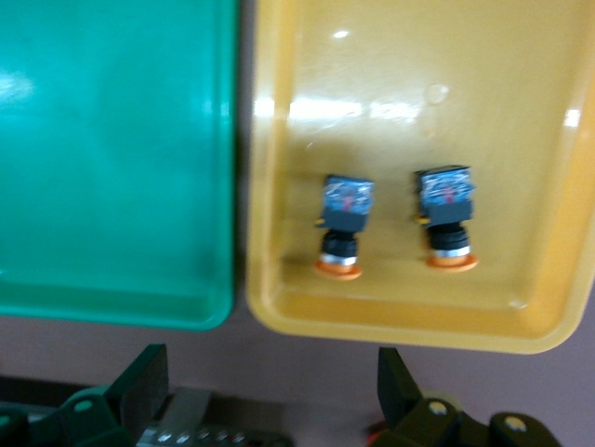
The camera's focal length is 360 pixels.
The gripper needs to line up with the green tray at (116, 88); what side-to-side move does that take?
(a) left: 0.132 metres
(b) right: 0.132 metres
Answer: a
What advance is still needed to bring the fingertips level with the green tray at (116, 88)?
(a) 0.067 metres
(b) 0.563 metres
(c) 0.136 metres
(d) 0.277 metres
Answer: c
